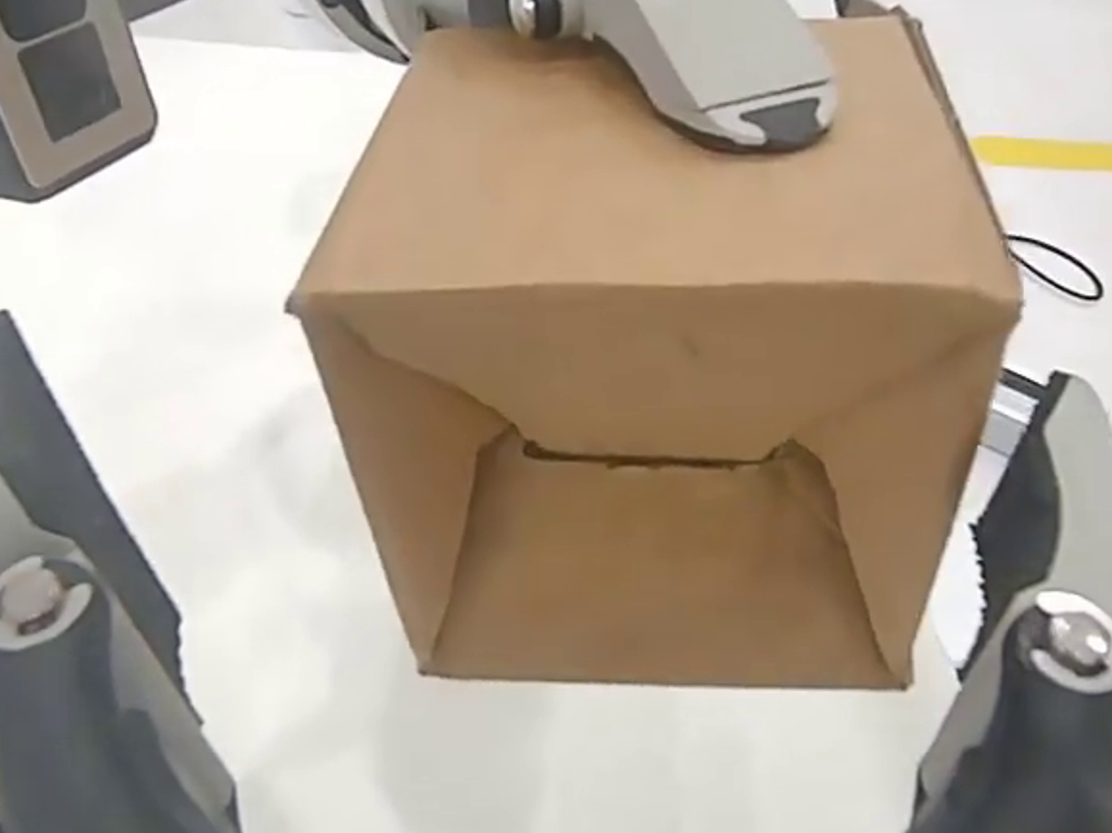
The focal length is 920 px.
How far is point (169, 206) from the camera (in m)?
0.436
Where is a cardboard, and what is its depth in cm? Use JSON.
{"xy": [663, 404], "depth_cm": 11.9}
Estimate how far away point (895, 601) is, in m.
0.133
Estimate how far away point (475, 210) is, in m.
0.115
